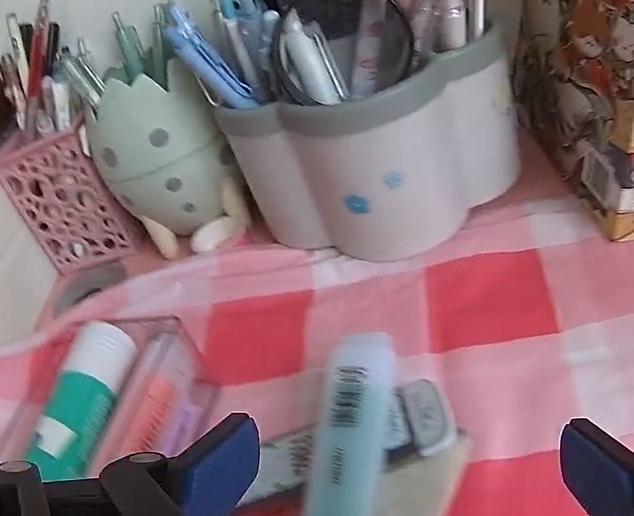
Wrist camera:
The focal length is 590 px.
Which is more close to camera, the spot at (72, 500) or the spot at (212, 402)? the spot at (72, 500)
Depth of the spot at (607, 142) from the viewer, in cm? I'd say 24.6 cm.
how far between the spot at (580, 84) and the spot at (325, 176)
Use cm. About 13.4 cm apart.
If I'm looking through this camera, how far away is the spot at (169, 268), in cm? 33.0 cm, roughly.
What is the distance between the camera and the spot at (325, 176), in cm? About 27.2 cm.
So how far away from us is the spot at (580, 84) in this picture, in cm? Close to 26.6 cm.
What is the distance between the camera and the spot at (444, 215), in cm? About 28.1 cm from the camera.
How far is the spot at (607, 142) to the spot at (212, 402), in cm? Around 21.5 cm.
